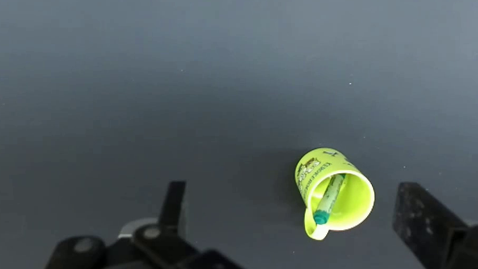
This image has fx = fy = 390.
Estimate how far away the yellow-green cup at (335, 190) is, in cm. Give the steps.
Actual span: about 11.8 cm
Opposite edges: (327, 148), (343, 230)
Span in the image = sqrt((343 - 327)^2 + (230 - 148)^2) = 84 px
Distance from the camera = focal length * actual span / span in the image = 390 * 11.8 / 84 = 54.8 cm
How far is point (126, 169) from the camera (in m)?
0.585
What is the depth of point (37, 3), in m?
0.510
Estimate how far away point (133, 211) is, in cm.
60.8
